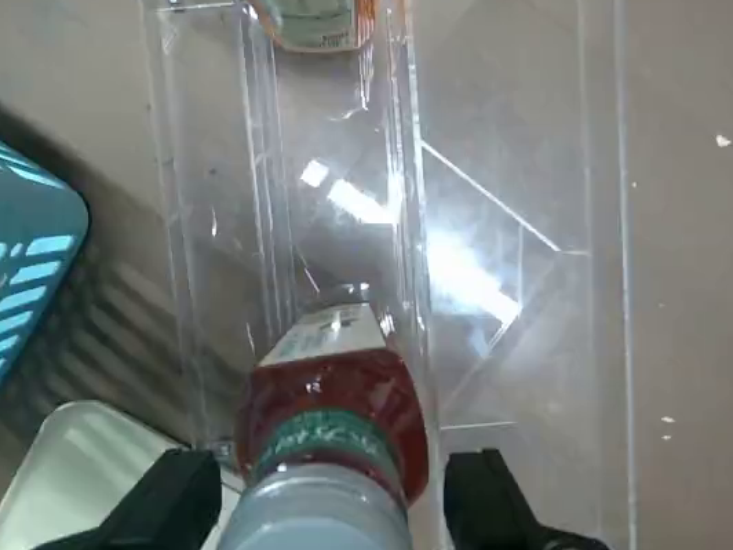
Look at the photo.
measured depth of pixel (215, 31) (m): 0.36
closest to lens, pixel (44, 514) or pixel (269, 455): pixel (269, 455)
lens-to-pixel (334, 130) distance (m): 0.36
